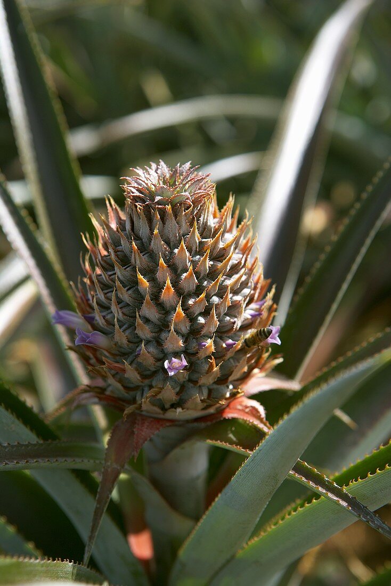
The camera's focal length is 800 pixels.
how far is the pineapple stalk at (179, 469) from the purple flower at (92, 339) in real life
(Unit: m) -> 0.086 m
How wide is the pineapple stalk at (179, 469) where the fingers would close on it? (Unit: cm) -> 3.0 cm
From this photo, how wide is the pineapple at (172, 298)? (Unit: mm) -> 99 mm
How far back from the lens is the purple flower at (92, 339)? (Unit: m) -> 0.366 m
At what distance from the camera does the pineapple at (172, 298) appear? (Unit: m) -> 0.357 m
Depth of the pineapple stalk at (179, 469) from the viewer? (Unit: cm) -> 40.2 cm
